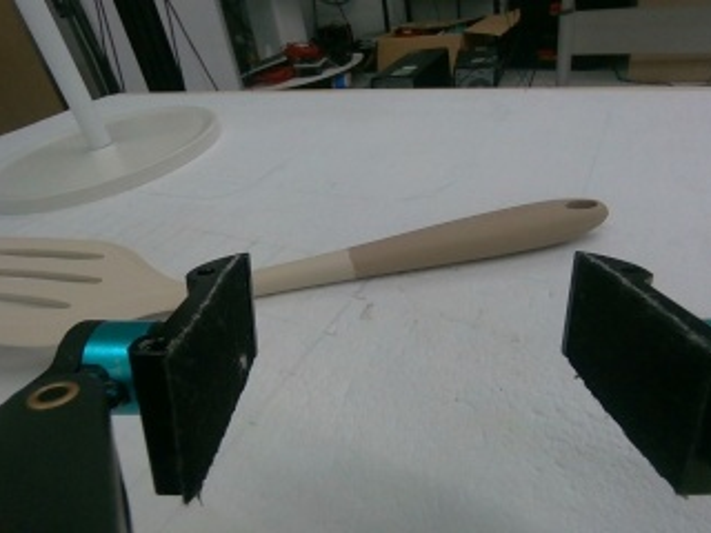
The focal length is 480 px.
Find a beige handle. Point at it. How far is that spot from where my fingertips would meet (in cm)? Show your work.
Where the fingertips would meet: pixel (397, 293), depth ≈ 11.2 cm
Beige handle: pixel (521, 227), depth ≈ 21.0 cm
Ahead = object depth - fingertip depth = 21.0 - 11.2 = 9.8 cm
Right of the fingertips ≈ 6.1 cm
Down from the fingertips ≈ -2.3 cm
Straight-line distance = sqrt(ahead^2 + right^2 + down^2) = sqrt(9.8^2 + 6.1^2 + (-2.3)^2) = 11.8 cm
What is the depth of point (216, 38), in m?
2.253
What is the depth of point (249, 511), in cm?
13.9
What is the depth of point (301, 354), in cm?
18.8
